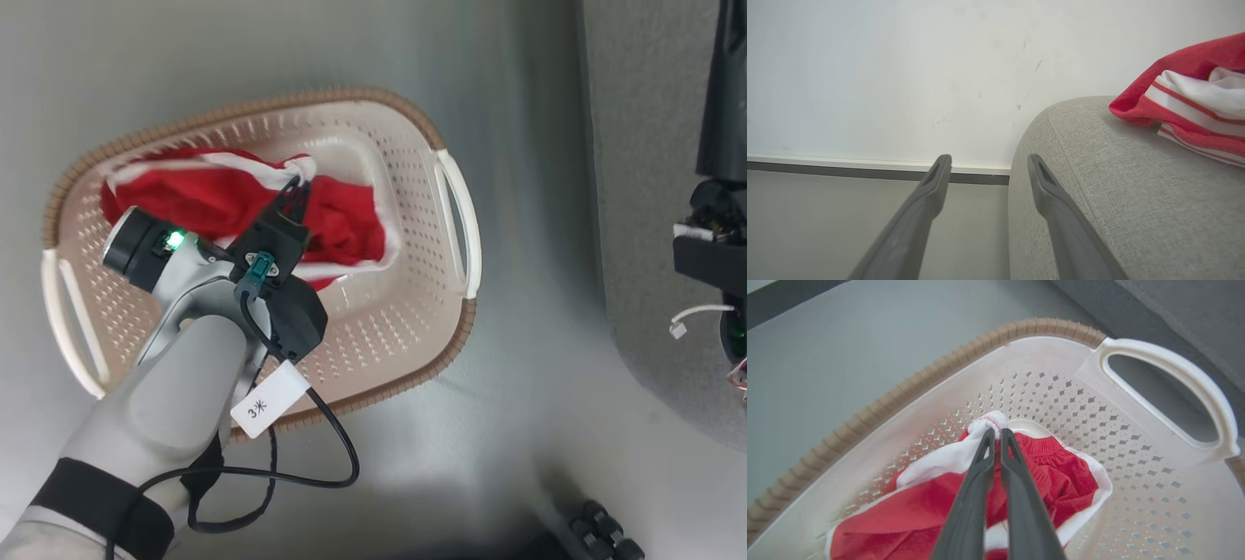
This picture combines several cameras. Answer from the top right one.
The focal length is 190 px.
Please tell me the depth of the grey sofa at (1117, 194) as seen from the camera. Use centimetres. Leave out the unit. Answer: 12.7
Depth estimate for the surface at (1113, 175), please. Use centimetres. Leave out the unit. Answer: 13.9
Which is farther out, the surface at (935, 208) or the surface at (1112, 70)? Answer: surface at (1112, 70)
